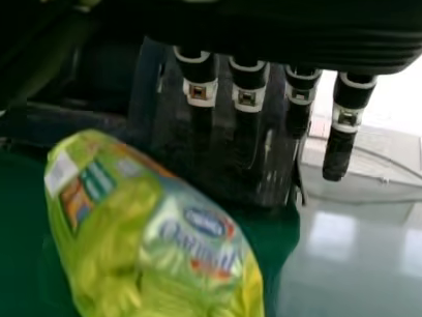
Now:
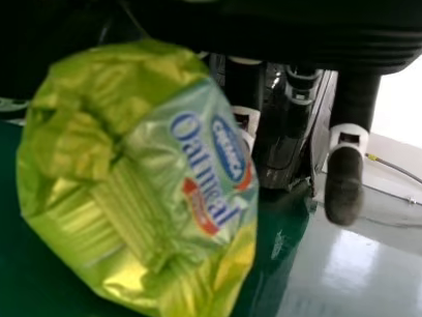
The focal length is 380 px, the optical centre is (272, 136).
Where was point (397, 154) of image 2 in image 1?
[365, 138]
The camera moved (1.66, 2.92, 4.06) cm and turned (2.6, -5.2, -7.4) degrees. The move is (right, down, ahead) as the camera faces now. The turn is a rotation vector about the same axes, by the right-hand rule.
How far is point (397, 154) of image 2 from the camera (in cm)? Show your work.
In image 1: (365, 138)
Lens distortion: too large to triangulate
Estimated depth ≈ 64.7 cm
